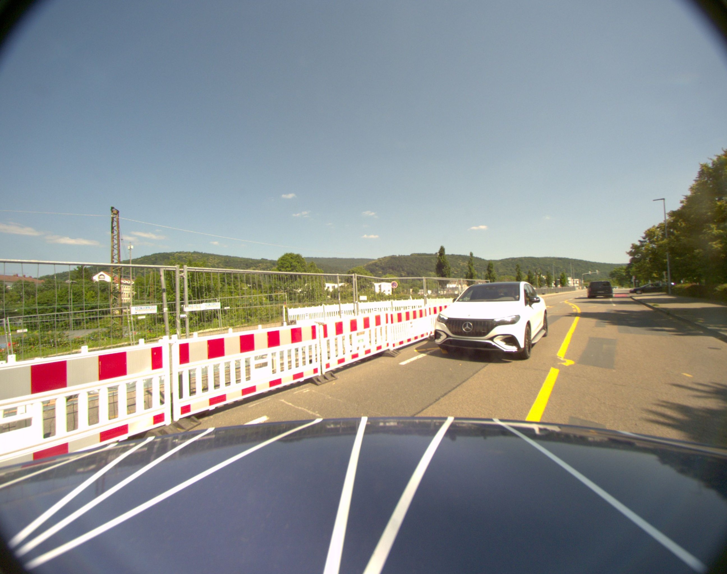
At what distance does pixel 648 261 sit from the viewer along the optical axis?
37980 mm

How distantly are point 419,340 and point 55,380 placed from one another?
6723 millimetres

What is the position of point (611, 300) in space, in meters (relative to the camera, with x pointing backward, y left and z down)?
(-23.37, -22.54, 0.96)

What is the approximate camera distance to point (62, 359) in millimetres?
12550

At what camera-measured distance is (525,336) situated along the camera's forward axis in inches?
200

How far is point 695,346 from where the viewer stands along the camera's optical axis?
635cm

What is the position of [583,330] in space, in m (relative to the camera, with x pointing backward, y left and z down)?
(-9.12, -7.82, 1.43)

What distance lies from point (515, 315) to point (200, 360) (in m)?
5.70

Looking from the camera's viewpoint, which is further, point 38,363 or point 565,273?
point 565,273

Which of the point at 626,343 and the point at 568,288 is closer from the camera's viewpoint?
the point at 626,343

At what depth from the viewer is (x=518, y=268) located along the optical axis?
46145mm

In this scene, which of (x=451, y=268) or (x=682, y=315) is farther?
(x=451, y=268)

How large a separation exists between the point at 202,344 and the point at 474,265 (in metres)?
29.3

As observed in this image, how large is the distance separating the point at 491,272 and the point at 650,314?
24.2 m

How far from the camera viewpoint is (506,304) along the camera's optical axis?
6324mm

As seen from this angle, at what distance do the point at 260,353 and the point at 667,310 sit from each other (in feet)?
61.7

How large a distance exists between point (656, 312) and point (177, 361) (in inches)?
793

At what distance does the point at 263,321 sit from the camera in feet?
58.0

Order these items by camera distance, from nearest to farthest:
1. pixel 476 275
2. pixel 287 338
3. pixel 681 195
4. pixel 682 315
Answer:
pixel 287 338, pixel 682 315, pixel 681 195, pixel 476 275

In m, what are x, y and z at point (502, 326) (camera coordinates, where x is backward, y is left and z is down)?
(-5.23, -2.82, 0.75)

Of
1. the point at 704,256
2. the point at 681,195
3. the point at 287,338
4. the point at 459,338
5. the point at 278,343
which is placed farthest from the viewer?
the point at 681,195

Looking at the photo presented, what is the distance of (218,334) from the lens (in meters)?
13.2

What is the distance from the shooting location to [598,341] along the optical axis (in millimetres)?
7244
